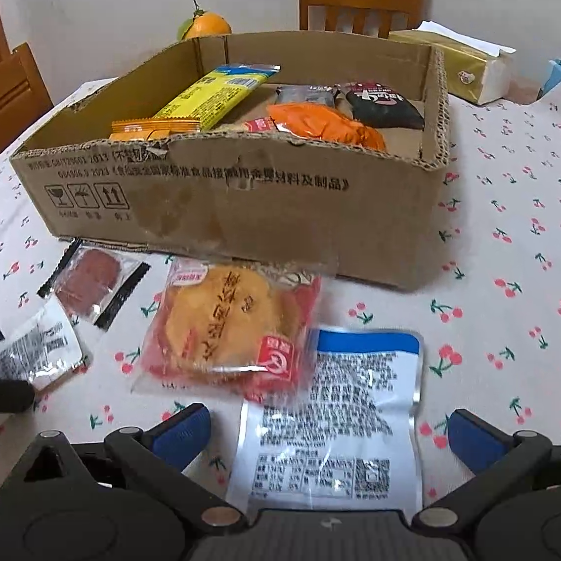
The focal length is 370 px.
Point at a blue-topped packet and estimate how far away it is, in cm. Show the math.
Location: (343, 421)
Endpoints: (244, 418), (415, 422)
Size in the image = √((415 − 244)² + (422 − 418)²) = 171 px
Real size ≈ 7.0 cm
Distance from the camera = focal length × real size / size in the image = 370 × 7.0 / 171 = 15.1 cm
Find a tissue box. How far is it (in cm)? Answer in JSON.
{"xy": [472, 70], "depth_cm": 30.2}
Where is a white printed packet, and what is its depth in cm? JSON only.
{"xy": [37, 352], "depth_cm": 15.3}
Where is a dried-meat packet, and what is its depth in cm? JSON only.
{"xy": [91, 282], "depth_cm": 18.1}
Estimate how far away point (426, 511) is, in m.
0.059
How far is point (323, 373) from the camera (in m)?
0.153
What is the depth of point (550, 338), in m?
0.174
